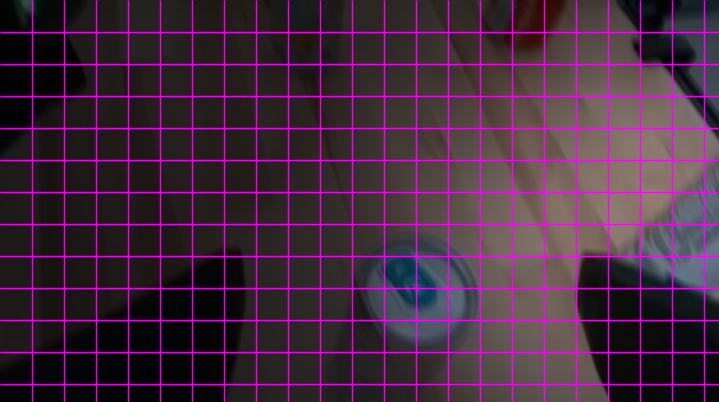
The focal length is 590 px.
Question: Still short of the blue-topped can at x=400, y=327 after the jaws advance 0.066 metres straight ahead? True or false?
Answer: True

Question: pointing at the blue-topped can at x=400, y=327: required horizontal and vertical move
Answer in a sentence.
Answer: Relative to where the gripper currently aims, the blue-topped can at x=400, y=327 lies 0.000 metres left and 0.079 metres down.

